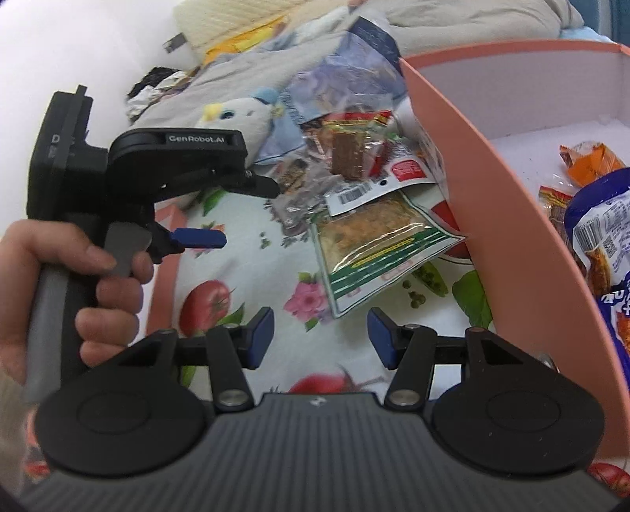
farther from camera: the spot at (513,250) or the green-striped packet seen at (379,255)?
the green-striped packet seen at (379,255)
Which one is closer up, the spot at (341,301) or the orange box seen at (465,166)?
the orange box seen at (465,166)
